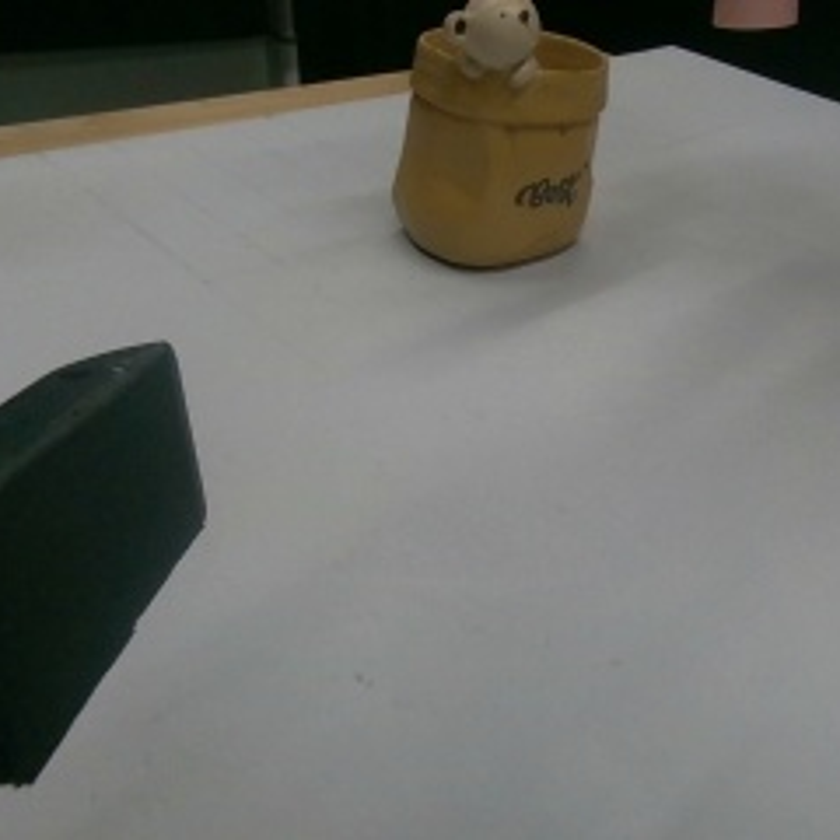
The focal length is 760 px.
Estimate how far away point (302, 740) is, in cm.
15.1
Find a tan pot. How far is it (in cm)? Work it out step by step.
Pixel: (491, 194)
Edge pixels: (408, 136), (588, 161)
Span in pixels = sqrt((588 - 408)^2 + (161 - 136)^2) = 182 px
Real span ≈ 7.2 cm
Depth = focal length * real span / span in pixels = 760 * 7.2 / 182 = 30.1 cm
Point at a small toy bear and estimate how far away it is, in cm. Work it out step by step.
Pixel: (491, 54)
Edge pixels: (460, 43), (533, 43)
Span in pixels = 533 - 460 = 73 px
Real span ≈ 2.5 cm
Depth = focal length * real span / span in pixels = 760 * 2.5 / 73 = 26.0 cm
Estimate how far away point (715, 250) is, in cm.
36.0
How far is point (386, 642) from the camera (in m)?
0.17
